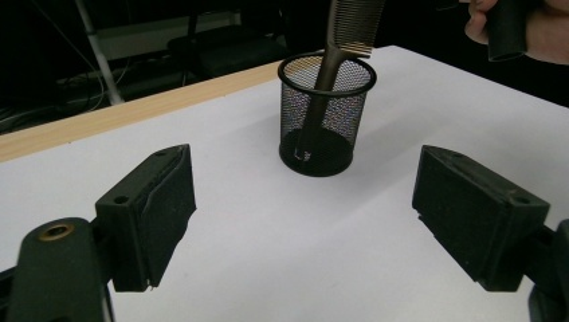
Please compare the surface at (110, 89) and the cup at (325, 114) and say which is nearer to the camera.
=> the cup at (325, 114)
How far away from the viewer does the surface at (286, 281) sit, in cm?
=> 21.8 cm
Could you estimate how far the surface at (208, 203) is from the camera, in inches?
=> 10.7 in
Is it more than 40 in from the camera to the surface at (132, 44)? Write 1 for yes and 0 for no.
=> 1
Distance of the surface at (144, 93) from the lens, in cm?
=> 163.2 cm
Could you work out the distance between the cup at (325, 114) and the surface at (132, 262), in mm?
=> 209 mm
